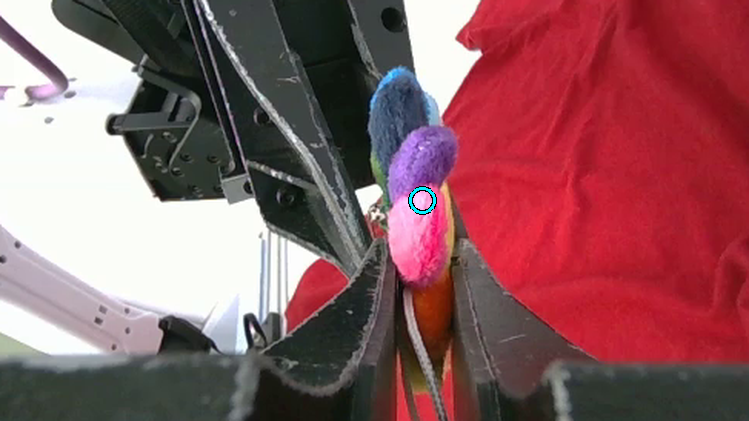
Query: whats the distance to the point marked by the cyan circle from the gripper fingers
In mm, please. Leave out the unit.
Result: 39
